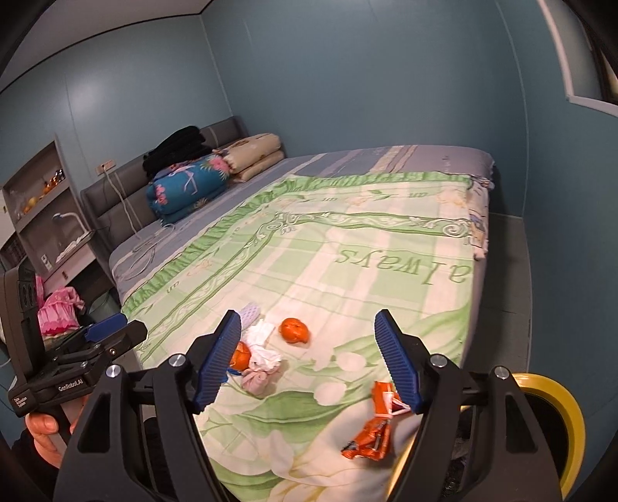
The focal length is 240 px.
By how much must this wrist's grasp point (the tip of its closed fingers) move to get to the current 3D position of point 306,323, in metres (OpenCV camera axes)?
(-0.006, 0.113, 0.348)

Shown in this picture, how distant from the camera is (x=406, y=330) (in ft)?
1.253

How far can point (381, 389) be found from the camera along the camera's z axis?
0.888 feet

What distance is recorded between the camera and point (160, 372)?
70mm

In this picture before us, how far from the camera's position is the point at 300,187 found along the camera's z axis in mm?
1189

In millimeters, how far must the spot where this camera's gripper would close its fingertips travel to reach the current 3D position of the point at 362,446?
231

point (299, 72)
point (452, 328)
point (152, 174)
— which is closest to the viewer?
point (452, 328)

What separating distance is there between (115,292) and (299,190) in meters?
1.548

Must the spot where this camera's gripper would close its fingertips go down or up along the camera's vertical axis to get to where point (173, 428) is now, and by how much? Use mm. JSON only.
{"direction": "down", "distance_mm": 18}

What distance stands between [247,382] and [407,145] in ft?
5.309

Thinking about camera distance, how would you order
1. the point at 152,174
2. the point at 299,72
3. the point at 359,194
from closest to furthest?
the point at 359,194 < the point at 152,174 < the point at 299,72

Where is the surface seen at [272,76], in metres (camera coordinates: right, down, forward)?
(-0.330, -1.586, 1.717)

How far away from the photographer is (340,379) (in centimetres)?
34.5

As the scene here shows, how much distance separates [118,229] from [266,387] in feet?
6.368

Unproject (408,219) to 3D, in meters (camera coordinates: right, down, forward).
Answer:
(0.295, -0.095, 0.658)

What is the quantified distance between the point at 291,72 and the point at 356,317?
79.67 inches

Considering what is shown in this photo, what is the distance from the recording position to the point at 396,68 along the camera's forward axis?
1137 millimetres

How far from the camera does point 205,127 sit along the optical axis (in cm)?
205.8

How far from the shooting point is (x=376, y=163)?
125.9cm

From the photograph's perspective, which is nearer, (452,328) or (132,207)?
(452,328)

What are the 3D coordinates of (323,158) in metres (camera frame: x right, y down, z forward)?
(0.113, -0.711, 1.730)

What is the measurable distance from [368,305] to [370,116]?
5.033 feet

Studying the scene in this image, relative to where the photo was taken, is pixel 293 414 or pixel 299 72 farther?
pixel 299 72

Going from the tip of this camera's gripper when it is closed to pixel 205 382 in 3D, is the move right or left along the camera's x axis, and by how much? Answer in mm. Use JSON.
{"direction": "left", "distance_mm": 41}

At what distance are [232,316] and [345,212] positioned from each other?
2.432 feet

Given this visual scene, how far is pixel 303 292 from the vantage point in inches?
22.02

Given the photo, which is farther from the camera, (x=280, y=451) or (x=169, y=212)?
(x=169, y=212)
